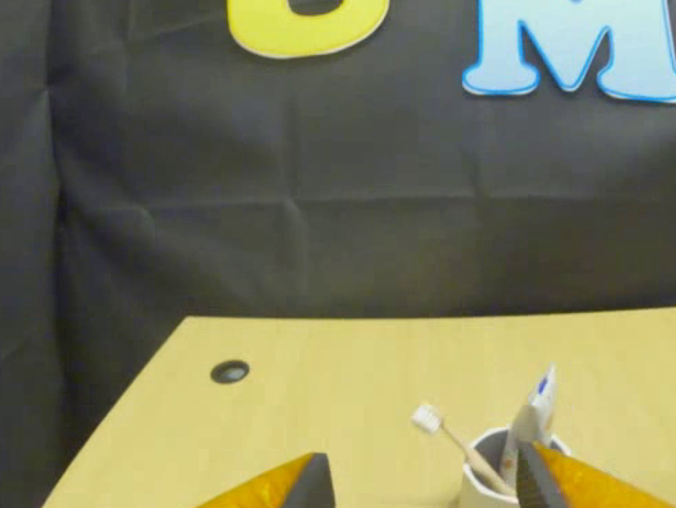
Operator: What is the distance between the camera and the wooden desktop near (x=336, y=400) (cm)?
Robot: 50.9 centimeters
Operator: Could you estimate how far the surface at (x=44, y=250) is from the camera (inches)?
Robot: 31.0 inches
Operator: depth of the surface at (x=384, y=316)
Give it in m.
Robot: 0.821 meters
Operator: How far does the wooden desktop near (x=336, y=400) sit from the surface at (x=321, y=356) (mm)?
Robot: 103 millimeters
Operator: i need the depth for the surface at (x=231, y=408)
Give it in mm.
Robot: 503 millimeters
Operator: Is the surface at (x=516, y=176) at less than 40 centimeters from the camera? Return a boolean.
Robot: false
